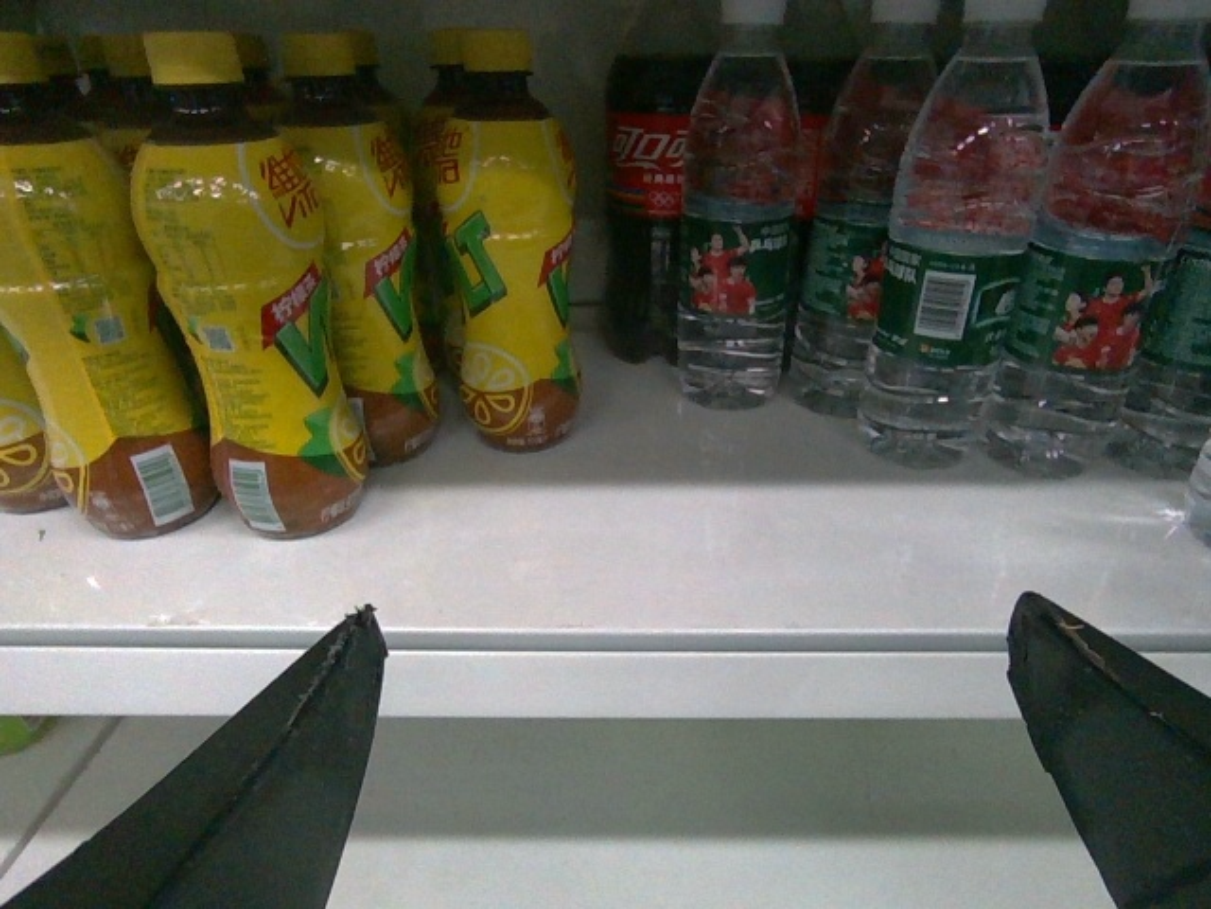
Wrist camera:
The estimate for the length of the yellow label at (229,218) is 11.9 centimetres.
